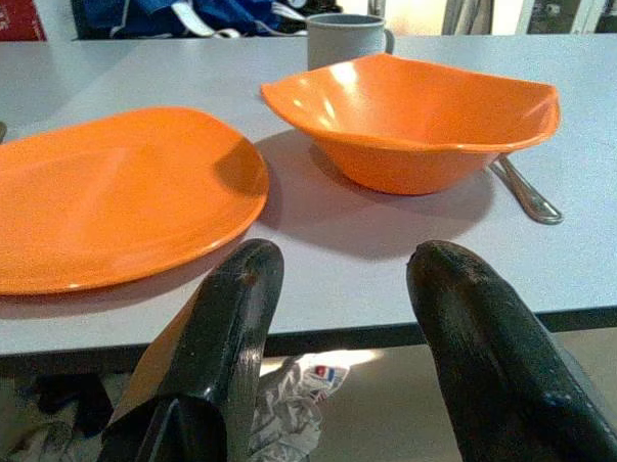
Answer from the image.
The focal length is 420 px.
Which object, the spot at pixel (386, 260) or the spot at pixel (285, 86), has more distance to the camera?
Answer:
spot at pixel (285, 86)
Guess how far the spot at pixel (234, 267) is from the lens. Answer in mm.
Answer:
83
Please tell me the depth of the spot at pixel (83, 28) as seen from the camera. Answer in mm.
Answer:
813
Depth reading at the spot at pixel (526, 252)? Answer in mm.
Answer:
229
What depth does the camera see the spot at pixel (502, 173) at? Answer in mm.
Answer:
304
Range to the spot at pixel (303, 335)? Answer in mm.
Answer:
182
